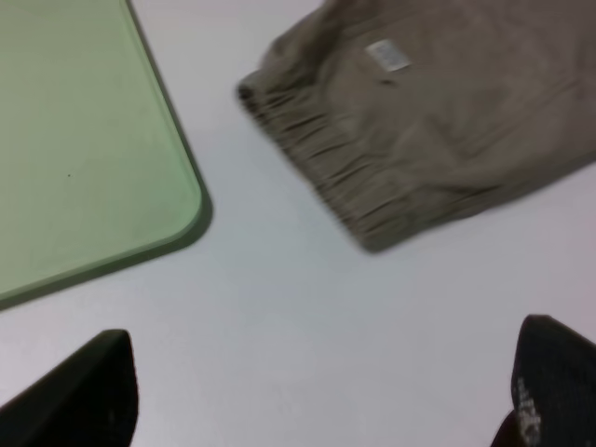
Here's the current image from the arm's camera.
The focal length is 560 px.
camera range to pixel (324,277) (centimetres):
38.2
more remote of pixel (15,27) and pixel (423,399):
pixel (15,27)
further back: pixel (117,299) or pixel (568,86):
pixel (568,86)
